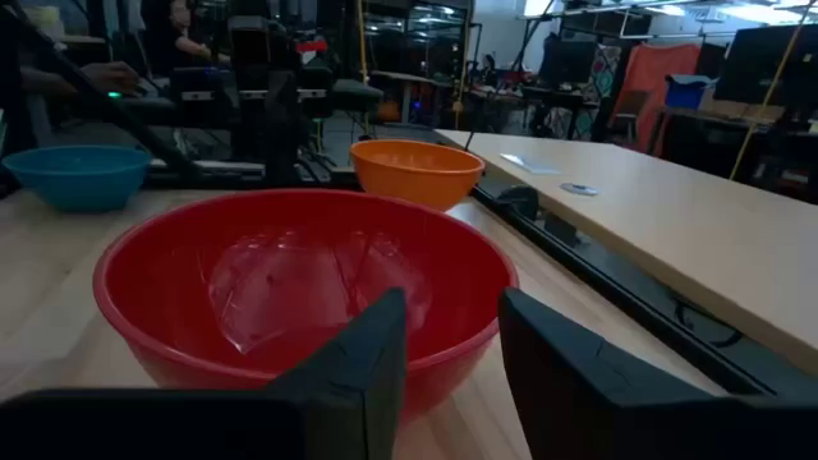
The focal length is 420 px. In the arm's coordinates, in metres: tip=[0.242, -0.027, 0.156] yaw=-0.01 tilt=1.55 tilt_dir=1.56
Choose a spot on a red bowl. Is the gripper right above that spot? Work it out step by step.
Red bowl: at (234, 281)
Spot straight below the gripper: below the picture
Offset right in the picture ≈ -0.132 m
Offset up in the picture ≈ 0.178 m
Picture right, in the arm's axes = (cos(yaw), sin(yaw)) = (cos(-0.01), sin(-0.01)) = (1.000, -0.010)
Picture up, in the arm's axes = (-sin(yaw), cos(yaw)) = (0.010, 1.000)
Move = offset right × picture right + offset up × picture up = -0.132 × (1.000, -0.010) + 0.178 × (0.010, 1.000) = (-0.130, 0.179) m
New position = tip + move = (0.242, -0.027) + (-0.130, 0.179) = (0.112, 0.152) m
Distance to move = √((-0.130)² + 0.179²) = 0.221 m
Lined up (within 0.02 m)? 0.221 ≥ 0.02, so no
